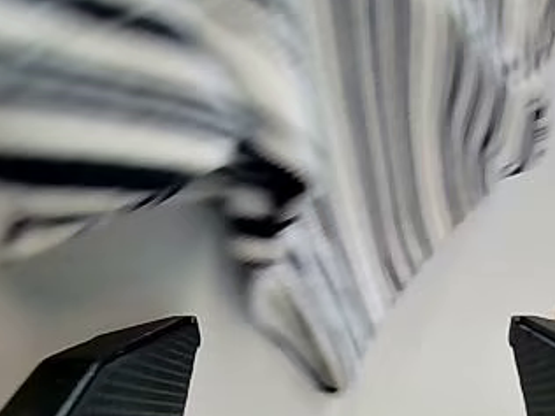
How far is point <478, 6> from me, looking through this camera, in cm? 15.0 cm
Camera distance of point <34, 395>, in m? 0.070 m
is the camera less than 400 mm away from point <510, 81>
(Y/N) Y
